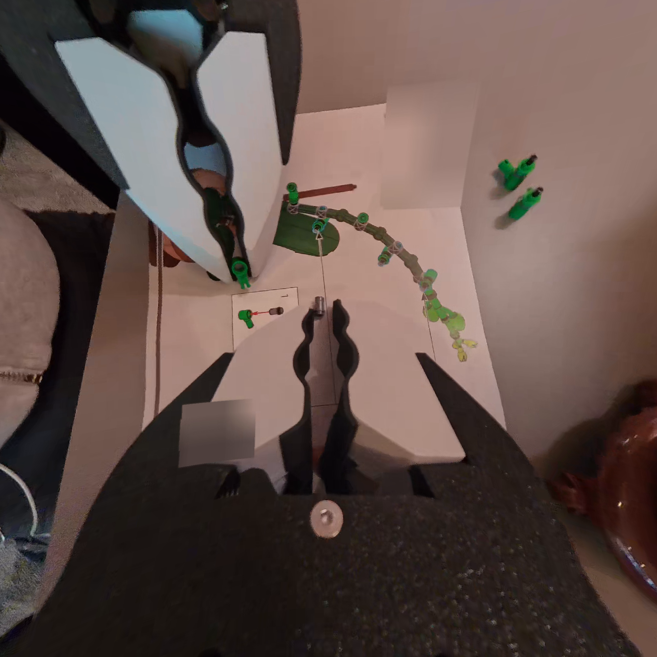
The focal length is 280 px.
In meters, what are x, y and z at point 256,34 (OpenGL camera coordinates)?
(-0.025, 0.104, -0.097)

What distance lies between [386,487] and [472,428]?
2.8 cm

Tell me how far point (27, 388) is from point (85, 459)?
0.11m

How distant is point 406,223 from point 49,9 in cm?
14.8

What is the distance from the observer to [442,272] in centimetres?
14.7

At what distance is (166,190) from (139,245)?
7.1 centimetres

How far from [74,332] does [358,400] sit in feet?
0.93

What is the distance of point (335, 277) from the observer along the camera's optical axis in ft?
0.49

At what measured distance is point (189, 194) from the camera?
0.373ft

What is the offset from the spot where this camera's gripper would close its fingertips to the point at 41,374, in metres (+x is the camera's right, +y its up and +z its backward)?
(-0.214, -0.045, -0.064)

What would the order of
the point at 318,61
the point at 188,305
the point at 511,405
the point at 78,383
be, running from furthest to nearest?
the point at 78,383 → the point at 318,61 → the point at 188,305 → the point at 511,405

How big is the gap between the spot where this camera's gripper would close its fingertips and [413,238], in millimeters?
62

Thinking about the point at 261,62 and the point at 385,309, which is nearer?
the point at 261,62

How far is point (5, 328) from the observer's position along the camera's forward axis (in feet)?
0.62

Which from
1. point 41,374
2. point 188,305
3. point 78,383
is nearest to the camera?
point 188,305

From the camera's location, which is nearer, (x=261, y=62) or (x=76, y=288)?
(x=261, y=62)

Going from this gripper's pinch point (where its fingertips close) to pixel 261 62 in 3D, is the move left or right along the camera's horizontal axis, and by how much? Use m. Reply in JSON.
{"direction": "left", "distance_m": 0.023}

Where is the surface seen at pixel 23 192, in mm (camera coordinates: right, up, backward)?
(-1165, 519, -1052)

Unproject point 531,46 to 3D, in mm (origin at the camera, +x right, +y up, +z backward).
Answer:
(121, 169, -165)

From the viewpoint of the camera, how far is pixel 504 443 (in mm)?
66

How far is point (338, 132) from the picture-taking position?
166 mm

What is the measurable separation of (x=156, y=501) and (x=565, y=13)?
30.8cm

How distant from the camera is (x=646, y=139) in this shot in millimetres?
150

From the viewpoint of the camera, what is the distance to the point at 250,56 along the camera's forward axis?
0.10 meters

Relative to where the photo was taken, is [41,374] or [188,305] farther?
[41,374]

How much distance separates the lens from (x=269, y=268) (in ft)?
0.51

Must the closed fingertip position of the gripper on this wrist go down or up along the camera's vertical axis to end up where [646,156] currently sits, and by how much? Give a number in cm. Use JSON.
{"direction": "up", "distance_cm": 8.2}
